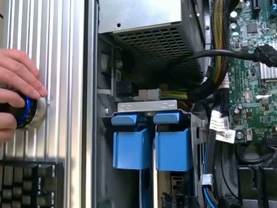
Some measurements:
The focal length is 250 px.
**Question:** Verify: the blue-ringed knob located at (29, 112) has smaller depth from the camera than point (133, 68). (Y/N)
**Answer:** N.

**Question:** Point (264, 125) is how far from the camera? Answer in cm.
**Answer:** Around 26.7 centimeters.

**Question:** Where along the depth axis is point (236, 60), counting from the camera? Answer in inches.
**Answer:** 11.3 inches, roughly.

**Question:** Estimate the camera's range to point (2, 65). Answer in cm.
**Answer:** Around 36.2 centimeters.

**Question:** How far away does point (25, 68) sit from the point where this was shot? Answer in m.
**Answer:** The camera is 0.375 meters from point (25, 68).

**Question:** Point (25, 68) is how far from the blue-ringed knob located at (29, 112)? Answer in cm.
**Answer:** About 6.6 centimeters, straight-line.

